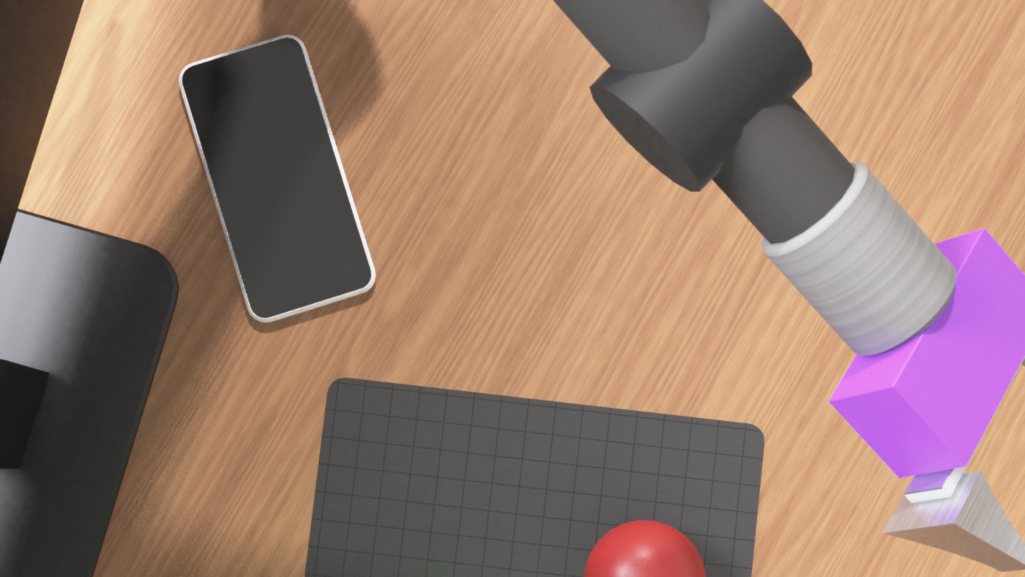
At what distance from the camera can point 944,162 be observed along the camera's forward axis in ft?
3.35

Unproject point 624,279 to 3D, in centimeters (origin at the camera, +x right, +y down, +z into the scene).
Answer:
(6.3, -0.5, 101.2)

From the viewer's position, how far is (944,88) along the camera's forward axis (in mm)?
1025

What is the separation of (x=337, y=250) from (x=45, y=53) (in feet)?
0.63

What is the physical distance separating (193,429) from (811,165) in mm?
428

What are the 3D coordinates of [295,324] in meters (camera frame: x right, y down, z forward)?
(-0.122, 0.020, 1.006)

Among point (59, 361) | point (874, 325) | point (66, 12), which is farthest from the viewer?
point (59, 361)

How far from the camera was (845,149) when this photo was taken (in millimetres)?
1021

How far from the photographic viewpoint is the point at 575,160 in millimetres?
1018

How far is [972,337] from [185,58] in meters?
0.49

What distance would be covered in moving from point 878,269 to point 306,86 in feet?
1.32

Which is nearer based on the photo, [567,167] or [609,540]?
[609,540]

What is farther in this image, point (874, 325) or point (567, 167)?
point (567, 167)

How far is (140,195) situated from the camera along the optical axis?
39.83 inches

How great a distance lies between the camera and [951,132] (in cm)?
102.3

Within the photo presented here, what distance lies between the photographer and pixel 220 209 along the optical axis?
100.3cm

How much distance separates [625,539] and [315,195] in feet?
0.84

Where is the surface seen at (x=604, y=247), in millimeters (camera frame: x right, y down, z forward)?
(52, -23, 1013)

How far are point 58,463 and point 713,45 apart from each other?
0.48 metres

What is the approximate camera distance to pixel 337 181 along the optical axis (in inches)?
39.61

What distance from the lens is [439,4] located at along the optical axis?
1.02 metres

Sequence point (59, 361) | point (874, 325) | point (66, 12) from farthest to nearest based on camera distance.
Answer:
point (59, 361) → point (66, 12) → point (874, 325)

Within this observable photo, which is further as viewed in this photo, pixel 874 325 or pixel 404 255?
pixel 404 255
